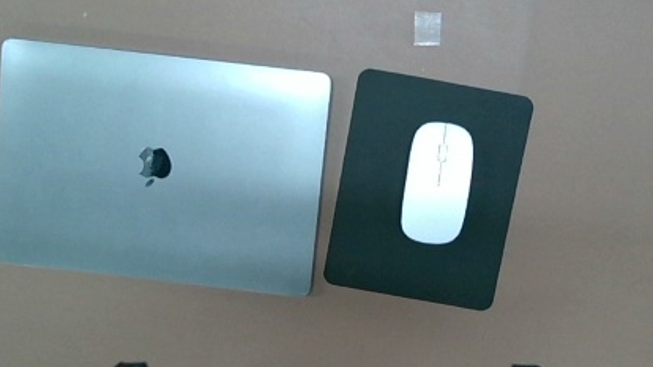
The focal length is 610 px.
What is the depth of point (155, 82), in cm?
55.1
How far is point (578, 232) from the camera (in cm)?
57.2
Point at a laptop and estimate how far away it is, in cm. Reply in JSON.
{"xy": [149, 166], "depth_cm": 56.0}
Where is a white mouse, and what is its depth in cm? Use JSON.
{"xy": [439, 169], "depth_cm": 56.5}
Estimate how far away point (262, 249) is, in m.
0.569
